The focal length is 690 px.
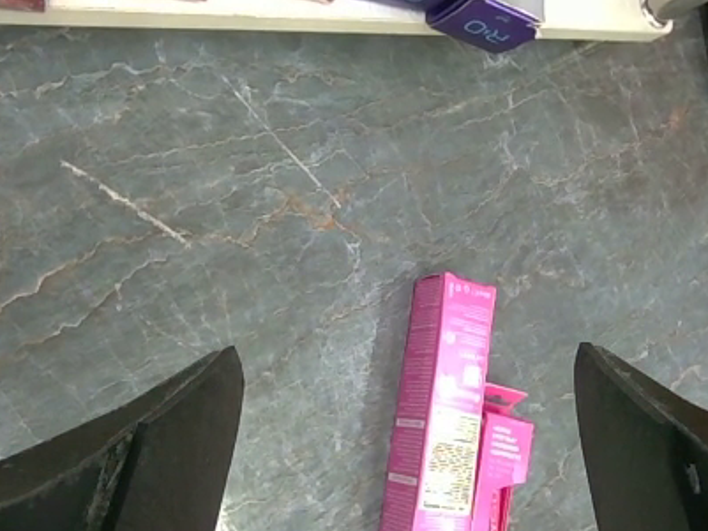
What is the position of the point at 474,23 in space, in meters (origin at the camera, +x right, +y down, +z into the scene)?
(0.061, -0.122, 0.346)

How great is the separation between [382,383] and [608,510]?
27.5 centimetres

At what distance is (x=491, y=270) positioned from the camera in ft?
1.459

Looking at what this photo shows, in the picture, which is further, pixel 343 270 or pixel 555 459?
pixel 555 459

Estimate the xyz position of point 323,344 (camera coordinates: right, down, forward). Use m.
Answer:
(-0.016, 0.043, 0.376)

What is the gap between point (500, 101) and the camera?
18.48 inches

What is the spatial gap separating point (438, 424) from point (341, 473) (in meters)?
0.058

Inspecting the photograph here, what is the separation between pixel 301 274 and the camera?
37.5 centimetres

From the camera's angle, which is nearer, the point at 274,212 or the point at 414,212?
the point at 274,212

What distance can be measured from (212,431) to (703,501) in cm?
8.6

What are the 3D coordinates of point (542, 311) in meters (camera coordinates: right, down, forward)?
(0.129, 0.031, 0.462)

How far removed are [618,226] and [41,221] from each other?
1.296ft

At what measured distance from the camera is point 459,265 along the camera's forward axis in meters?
0.431

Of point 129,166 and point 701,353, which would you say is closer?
point 129,166

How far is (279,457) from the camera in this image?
0.355 meters

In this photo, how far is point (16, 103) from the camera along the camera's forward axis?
1.040ft

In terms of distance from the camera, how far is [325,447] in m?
0.368

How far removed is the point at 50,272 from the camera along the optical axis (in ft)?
1.030

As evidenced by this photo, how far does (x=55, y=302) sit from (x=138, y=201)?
60mm

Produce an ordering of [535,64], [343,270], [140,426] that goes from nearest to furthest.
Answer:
[140,426] → [343,270] → [535,64]

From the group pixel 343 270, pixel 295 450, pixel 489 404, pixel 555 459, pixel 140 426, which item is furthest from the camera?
pixel 555 459

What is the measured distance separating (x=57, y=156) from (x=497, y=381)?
27.8cm

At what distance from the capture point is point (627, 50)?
55.3cm
